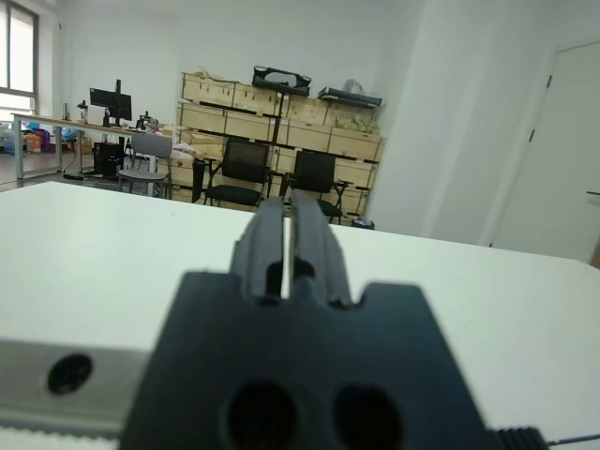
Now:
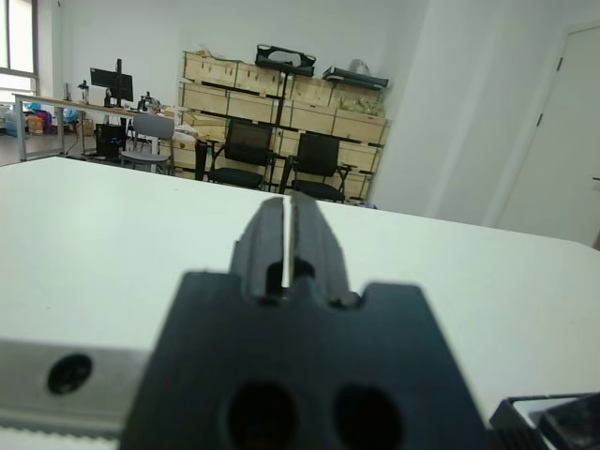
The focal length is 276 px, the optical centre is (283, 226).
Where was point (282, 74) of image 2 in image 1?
[278, 94]
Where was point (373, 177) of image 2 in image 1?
[369, 193]
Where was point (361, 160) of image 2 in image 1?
[357, 177]
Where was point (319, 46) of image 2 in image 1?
[314, 67]
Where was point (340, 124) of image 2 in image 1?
[336, 141]
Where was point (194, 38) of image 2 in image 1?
[192, 60]
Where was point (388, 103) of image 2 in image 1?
[382, 121]
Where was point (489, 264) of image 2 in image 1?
[490, 288]
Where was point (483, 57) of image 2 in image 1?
[473, 76]
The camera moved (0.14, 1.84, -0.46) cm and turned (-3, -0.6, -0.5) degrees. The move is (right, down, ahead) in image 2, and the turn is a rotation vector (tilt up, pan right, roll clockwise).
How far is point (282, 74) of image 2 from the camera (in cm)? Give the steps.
Same point in image 1: (278, 94)
Lens distortion: small
Without the rotation = (278, 94) rotated by (3, 0.6, 0.5) degrees = (282, 76)
Disparity in y = 76 − 74 = 2 px, too small to triangulate
Depth ≈ 258.2 cm
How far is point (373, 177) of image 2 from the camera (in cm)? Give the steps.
Same point in image 1: (369, 193)
Lens distortion: small
Without the rotation = (369, 193) rotated by (3, 0.6, 0.5) degrees = (373, 179)
Disparity in y = 179 − 177 = 2 px, too small to triangulate
Depth ≈ 294.5 cm
